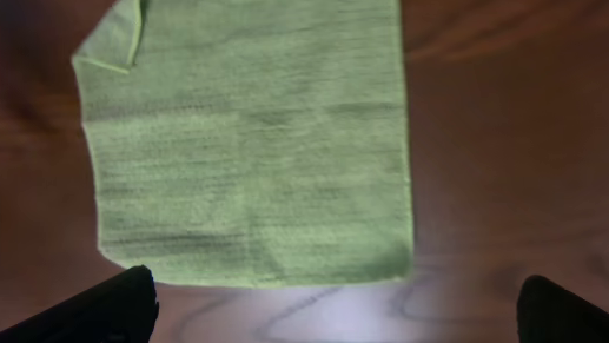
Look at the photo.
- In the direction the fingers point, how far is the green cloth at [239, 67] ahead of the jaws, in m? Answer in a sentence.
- Measured along the approach axis, the fingertips are short of the green cloth at [239, 67] by 0.266 meters.
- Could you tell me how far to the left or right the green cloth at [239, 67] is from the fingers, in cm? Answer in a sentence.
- The lateral offset of the green cloth at [239, 67] from the gripper fingertips is 8.5 centimeters left.
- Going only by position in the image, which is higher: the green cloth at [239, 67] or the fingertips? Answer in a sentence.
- In the image, the green cloth at [239, 67] appears higher than the fingertips.
